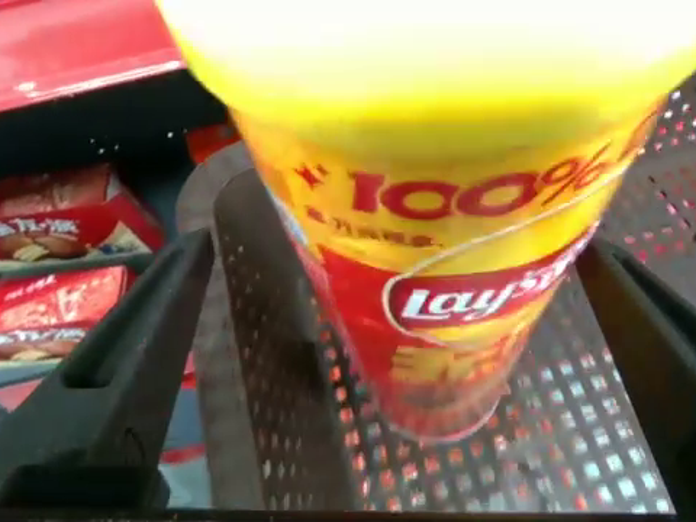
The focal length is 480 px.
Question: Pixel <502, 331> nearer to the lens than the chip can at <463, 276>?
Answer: No

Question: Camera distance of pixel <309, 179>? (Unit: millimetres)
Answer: Around 66 mm

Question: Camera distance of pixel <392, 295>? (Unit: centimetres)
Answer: Around 8.6 cm

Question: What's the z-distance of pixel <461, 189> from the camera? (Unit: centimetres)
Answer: Around 6.0 cm

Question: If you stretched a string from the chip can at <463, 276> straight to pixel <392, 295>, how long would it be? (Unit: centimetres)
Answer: Around 1.5 cm

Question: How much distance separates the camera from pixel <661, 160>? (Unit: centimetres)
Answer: Around 29.2 cm

